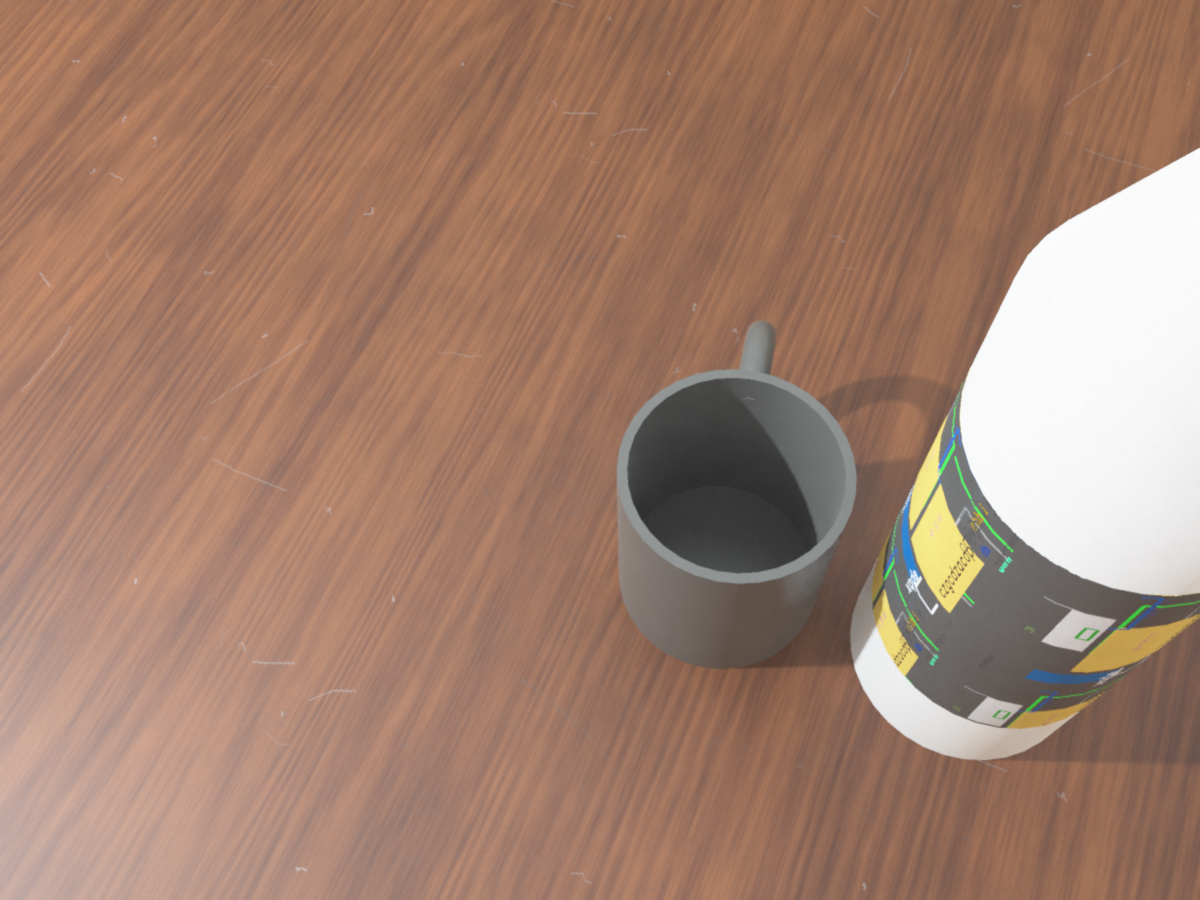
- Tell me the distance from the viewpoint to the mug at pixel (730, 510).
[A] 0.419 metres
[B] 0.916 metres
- A
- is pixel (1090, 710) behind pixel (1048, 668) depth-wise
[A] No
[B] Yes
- B
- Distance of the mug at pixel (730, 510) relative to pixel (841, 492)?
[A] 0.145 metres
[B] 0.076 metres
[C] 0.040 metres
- B
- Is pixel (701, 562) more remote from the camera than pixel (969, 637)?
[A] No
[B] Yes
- B
